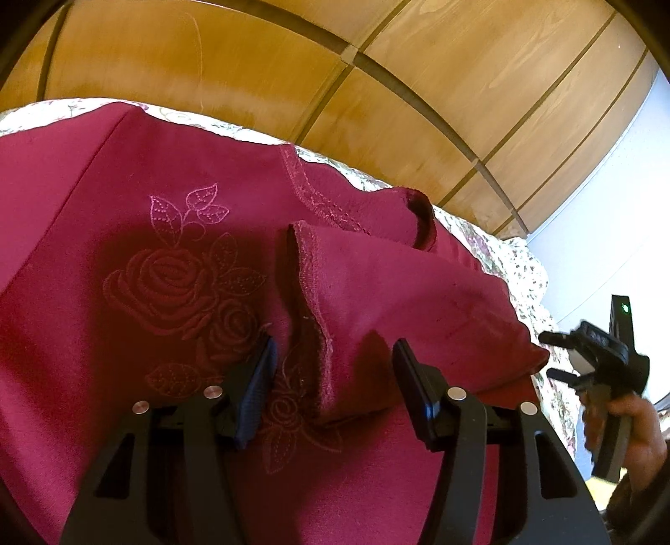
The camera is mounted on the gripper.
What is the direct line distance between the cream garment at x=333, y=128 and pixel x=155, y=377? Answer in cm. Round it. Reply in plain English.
There isn't a cream garment in this view.
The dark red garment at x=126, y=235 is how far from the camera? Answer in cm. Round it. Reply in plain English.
About 7 cm from the camera.
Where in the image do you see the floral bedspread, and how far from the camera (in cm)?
x=524, y=268, 76 cm
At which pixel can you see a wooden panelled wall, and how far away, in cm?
x=293, y=63, 22 cm
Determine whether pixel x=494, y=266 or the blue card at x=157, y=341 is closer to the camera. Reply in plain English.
I can't see the blue card here.
